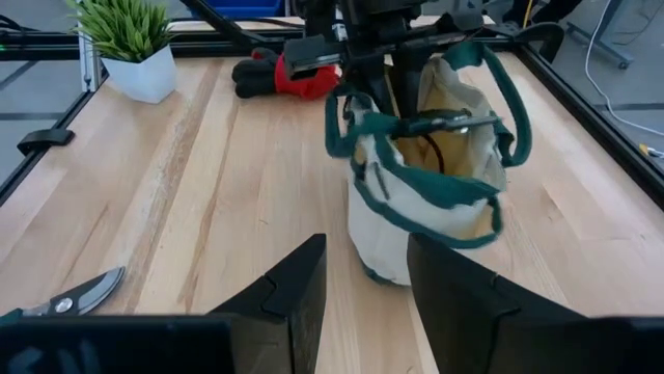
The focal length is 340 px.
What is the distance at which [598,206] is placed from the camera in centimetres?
36.5

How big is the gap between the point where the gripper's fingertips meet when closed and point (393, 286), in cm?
20.4

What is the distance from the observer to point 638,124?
197.0cm

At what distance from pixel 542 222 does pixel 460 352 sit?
0.334m

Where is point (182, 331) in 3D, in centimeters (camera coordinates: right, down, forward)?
(-1.6, 1.5, 3.5)

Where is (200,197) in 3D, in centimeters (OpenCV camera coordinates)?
(-14.8, 0.9, 36.9)

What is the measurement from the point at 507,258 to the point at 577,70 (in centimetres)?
280.7

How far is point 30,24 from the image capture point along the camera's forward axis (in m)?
0.632

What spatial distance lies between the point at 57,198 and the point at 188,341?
1.440ft

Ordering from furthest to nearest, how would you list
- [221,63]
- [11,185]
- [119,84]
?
[221,63]
[119,84]
[11,185]

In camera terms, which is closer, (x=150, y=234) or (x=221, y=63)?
(x=150, y=234)

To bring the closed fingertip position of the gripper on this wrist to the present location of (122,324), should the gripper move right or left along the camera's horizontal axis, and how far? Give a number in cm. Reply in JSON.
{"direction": "left", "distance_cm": 3.3}

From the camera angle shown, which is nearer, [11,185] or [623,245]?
[623,245]

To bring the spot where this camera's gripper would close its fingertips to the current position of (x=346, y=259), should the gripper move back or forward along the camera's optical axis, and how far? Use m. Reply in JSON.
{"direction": "forward", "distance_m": 0.208}

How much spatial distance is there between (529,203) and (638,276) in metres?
0.110

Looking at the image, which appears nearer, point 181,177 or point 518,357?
point 518,357

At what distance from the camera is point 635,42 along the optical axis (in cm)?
276.3

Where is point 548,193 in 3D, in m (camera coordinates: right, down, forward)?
(0.240, 0.004, 0.377)

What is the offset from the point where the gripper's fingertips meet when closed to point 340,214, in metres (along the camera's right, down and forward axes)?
(-0.005, 0.007, 0.246)

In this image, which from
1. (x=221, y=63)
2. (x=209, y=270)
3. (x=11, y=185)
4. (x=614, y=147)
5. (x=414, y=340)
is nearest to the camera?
(x=414, y=340)

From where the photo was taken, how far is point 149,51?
0.443 metres

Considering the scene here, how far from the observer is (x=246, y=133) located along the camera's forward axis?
1.478 feet

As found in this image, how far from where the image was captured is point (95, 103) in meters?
0.496

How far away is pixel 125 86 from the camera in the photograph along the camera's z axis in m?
0.480

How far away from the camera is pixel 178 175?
394 mm

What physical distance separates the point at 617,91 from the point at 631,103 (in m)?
0.143

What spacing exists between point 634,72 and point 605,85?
0.361 metres
